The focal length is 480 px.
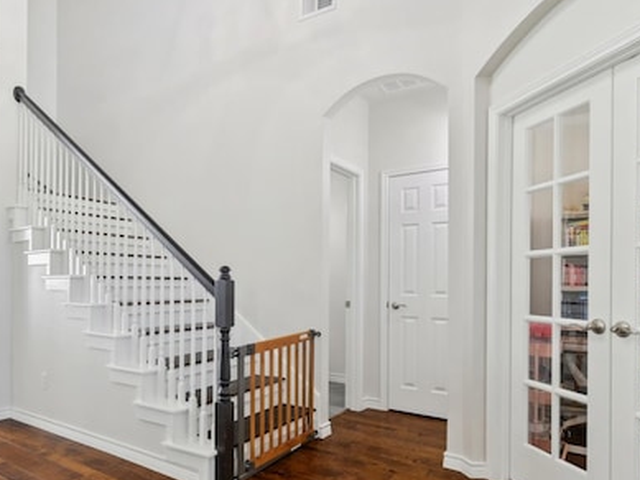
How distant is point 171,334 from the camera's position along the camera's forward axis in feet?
9.62

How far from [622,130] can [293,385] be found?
238 cm

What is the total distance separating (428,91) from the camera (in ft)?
15.0

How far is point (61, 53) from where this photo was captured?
5.31 m

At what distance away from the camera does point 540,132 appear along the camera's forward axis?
294cm

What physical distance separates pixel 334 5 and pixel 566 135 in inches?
75.1

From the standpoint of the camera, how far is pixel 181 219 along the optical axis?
168 inches

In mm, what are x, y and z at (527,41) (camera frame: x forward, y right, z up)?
(2916, 1075, 1047)

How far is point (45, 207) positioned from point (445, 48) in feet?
10.3

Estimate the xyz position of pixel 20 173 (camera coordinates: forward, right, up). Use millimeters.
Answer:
(3821, -2585, 583)

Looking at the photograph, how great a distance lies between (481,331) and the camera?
302cm

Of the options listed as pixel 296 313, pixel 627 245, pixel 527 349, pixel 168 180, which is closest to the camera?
pixel 627 245

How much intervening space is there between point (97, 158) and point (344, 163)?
266 centimetres

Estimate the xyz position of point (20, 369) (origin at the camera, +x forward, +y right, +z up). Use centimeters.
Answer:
(356, -250, -108)

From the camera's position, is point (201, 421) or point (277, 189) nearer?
point (201, 421)

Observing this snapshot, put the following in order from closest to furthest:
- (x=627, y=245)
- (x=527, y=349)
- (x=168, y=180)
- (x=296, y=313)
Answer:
(x=627, y=245), (x=527, y=349), (x=296, y=313), (x=168, y=180)

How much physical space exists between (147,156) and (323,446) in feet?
10.2

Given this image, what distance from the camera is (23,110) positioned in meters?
3.85

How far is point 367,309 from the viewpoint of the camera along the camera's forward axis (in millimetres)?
4556

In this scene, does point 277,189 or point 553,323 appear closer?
point 553,323

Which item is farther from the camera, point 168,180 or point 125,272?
point 168,180

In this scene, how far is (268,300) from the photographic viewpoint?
380cm

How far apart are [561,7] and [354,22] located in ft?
4.52
